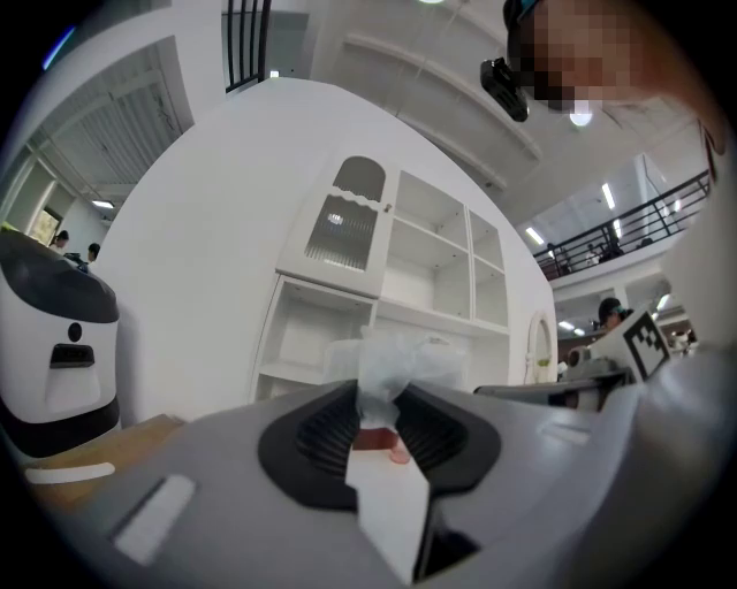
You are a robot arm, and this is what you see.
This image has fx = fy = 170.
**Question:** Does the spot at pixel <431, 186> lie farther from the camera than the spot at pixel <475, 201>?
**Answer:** No

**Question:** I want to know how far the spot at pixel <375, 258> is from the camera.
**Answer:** 20.8 in

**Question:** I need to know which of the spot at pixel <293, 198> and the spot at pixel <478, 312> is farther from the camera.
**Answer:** The spot at pixel <478, 312>

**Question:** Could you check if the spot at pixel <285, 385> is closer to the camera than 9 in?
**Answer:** No

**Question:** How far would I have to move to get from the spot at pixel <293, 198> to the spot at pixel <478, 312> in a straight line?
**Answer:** 44.3 in

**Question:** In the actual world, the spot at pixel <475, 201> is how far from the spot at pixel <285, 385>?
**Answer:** 70.7 in

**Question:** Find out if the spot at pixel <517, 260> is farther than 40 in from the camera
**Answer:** Yes

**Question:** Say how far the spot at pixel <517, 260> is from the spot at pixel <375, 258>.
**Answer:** 64.6 in

